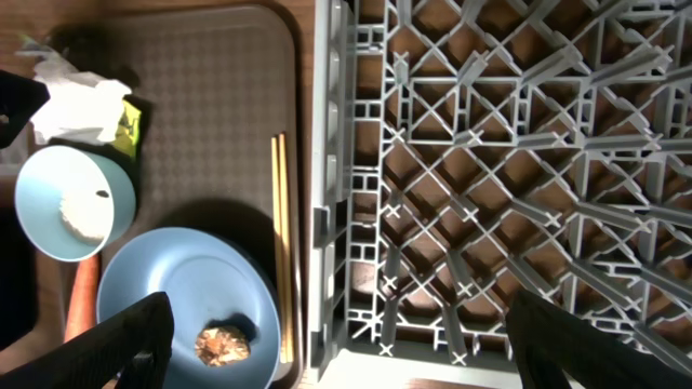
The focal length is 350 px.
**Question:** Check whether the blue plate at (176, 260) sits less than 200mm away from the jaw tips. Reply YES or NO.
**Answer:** NO

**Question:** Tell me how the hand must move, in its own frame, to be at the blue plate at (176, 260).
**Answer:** left by 184mm, down by 157mm, forward by 245mm

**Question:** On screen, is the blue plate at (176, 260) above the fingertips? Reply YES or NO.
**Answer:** YES

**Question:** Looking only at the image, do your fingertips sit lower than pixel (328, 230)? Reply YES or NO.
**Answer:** YES

